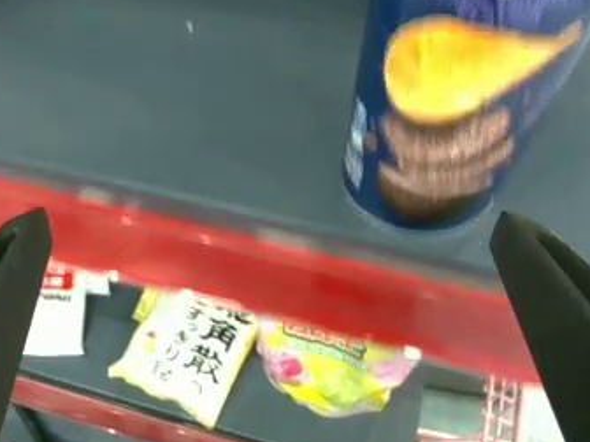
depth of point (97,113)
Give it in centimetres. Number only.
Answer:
27.5
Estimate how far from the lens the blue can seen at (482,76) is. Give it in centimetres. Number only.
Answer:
17.6
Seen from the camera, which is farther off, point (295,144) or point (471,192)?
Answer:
point (295,144)
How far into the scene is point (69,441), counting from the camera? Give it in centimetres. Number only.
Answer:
92.8
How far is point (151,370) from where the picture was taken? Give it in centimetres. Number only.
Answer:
59.7
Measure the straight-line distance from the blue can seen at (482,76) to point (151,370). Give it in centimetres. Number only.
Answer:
51.1
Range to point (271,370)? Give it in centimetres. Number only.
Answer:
58.8
